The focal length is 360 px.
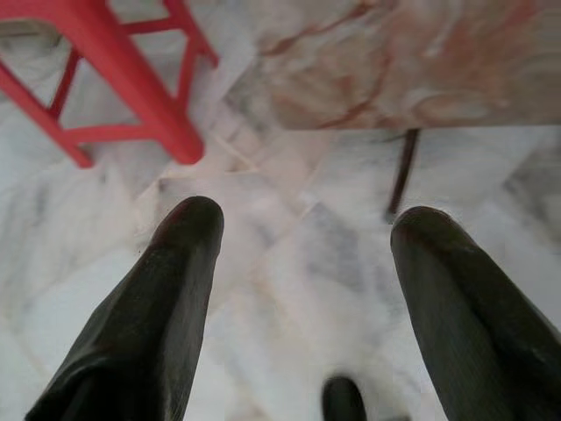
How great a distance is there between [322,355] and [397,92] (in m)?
0.457

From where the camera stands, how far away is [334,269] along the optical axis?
0.683 m

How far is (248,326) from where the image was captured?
2.209ft

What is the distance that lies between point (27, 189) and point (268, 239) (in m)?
0.646

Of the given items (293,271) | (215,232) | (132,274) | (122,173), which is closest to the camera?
(132,274)

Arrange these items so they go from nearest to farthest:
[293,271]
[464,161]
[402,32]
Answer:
[402,32], [293,271], [464,161]

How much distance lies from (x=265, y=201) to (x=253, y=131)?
0.187 meters

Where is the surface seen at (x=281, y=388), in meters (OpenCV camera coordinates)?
(0.009, 0.322, 0.624)

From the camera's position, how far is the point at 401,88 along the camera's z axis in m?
0.429

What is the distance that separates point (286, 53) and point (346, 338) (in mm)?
487

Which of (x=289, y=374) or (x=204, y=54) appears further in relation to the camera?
(x=204, y=54)

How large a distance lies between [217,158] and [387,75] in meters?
0.502

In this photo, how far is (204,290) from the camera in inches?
3.48

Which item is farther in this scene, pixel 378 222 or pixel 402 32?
pixel 378 222

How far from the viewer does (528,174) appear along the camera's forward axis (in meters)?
0.767

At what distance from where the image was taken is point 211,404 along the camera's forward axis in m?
0.635

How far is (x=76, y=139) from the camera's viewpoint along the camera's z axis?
2.603 ft

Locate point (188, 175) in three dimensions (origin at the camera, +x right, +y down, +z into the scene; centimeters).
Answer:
(-20.5, -7.3, 83.2)

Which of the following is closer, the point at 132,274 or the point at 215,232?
the point at 132,274

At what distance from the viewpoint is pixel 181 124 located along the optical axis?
0.757 meters

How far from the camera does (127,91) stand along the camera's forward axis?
64.8cm

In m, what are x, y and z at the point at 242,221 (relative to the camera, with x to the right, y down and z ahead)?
(-0.074, 0.031, 0.762)

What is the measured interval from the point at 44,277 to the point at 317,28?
80.7 centimetres
